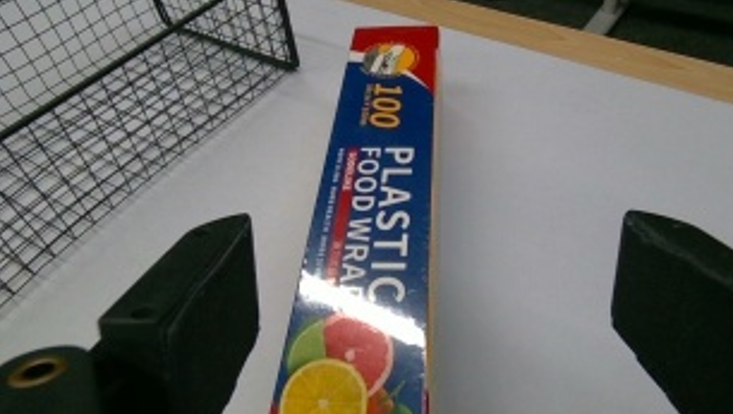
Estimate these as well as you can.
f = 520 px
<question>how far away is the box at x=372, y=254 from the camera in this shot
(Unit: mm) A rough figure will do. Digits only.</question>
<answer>205</answer>
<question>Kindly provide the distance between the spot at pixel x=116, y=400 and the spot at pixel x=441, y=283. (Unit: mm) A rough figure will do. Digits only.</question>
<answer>206</answer>
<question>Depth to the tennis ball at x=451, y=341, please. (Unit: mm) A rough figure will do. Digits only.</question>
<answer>not found</answer>
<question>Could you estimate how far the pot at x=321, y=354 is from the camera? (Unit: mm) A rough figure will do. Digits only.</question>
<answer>not found</answer>
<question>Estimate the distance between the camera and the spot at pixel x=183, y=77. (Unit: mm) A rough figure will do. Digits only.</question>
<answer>393</answer>
